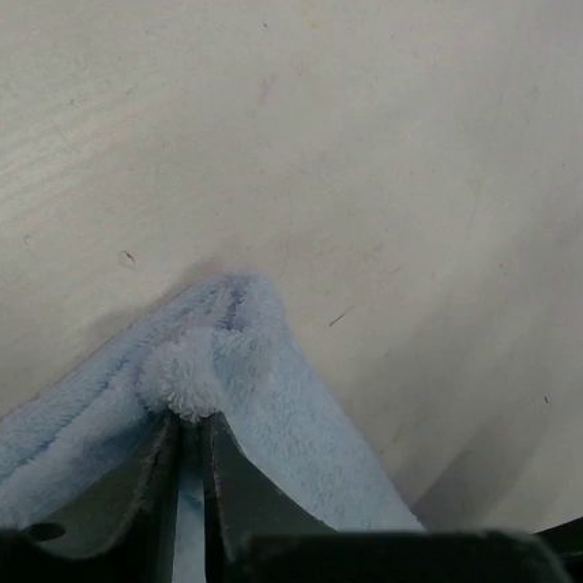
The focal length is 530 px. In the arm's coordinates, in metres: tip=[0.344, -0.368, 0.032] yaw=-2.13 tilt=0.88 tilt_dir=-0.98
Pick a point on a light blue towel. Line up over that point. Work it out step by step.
Light blue towel: pixel (218, 350)
Spot straight below the gripper: (168, 406)
Offset right in the image ≈ 0.010 m
Offset up in the image ≈ 0.018 m
Image right, in the arm's axes = (cos(yaw), sin(yaw)) = (cos(-2.13), sin(-2.13)) = (-0.531, -0.848)
Image up, in the arm's axes = (-sin(yaw), cos(yaw)) = (0.848, -0.531)
Move = offset right × image right + offset up × image up = 0.010 × (-0.531, -0.848) + 0.018 × (0.848, -0.531) = (0.010, -0.018) m
Target = tip + move = (0.344, -0.368) + (0.010, -0.018) = (0.354, -0.386) m
Distance to move = √(0.010² + (-0.018)²) = 0.021 m
Lined up before moving (within 0.02 m)? 0.021 ≥ 0.02, so no
